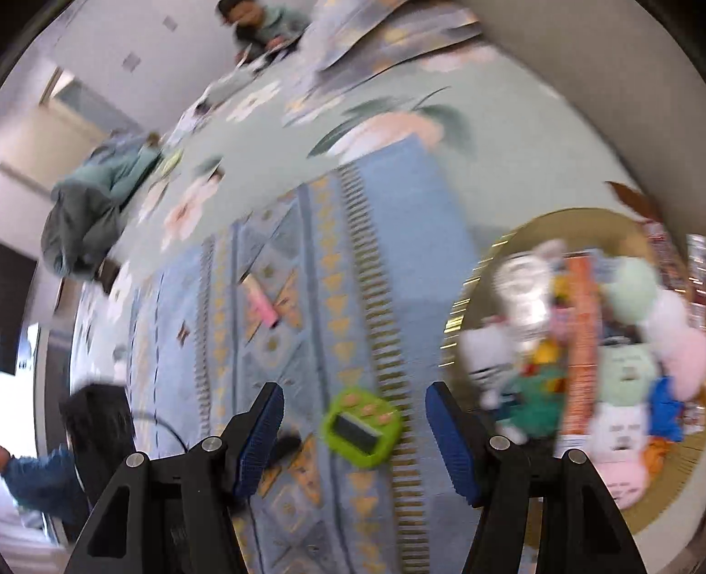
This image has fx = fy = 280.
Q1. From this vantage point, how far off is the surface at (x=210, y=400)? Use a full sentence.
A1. The surface at (x=210, y=400) has a depth from the camera of 11.4 inches.

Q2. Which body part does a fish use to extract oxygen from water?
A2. A fish uses its gills to extract oxygen from water.

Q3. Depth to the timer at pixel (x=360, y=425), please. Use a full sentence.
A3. The photo places the timer at pixel (x=360, y=425) at a depth of 8.5 inches.

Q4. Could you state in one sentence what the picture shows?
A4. The picture shows a gripper over a patterned blue cloth bearing a few small objects, beside a round container full of colourful items.

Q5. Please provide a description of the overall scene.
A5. A black two-fingered gripper with blue pads is positioned above a surface covered with floral fabric and a patterned blue cloth. A green device with a dark display and a small pink object lie on the cloth, while a round, gold-coloured container at the right is filled with colourful items. People are visible in the background.

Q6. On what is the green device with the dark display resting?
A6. It is resting on the patterned blue cloth.

